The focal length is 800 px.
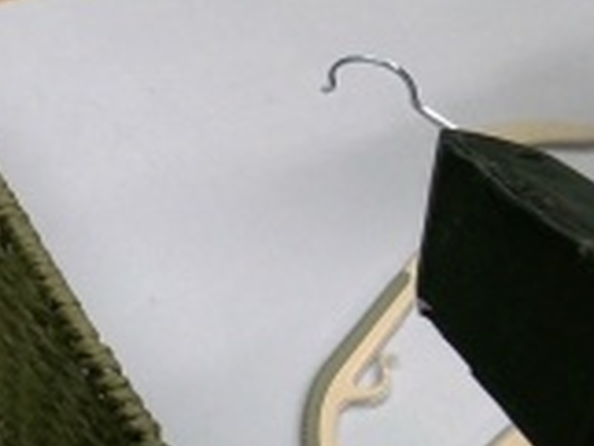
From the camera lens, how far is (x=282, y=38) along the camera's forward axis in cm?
48.4

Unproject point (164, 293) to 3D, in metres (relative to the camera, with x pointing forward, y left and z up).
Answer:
(0.340, 0.057, -0.030)

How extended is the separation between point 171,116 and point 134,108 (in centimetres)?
2.0

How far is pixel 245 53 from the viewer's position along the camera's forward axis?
18.32 inches

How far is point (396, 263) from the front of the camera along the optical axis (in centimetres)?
38.5

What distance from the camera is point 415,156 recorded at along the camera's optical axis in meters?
0.439

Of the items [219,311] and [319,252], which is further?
[319,252]

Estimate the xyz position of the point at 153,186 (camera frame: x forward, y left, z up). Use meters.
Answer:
(0.379, 0.069, 0.018)

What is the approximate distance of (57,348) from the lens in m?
0.191

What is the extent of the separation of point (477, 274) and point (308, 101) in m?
0.352

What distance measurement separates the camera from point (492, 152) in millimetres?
107

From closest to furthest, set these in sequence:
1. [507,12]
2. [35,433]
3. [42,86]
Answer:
[35,433], [42,86], [507,12]

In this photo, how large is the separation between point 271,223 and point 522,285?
0.944 feet

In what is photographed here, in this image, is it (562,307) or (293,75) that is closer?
(562,307)

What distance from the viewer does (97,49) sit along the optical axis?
1.442ft

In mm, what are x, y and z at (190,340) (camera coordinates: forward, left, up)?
(328, 44, -48)

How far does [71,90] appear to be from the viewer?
0.411 metres

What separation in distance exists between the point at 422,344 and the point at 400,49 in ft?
0.699

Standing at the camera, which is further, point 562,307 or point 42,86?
point 42,86

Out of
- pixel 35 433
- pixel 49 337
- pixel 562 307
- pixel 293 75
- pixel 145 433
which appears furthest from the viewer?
pixel 293 75

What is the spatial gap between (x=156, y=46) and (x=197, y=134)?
0.076 metres

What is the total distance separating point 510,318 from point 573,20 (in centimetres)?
51.5

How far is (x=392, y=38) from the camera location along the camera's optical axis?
1.670 ft
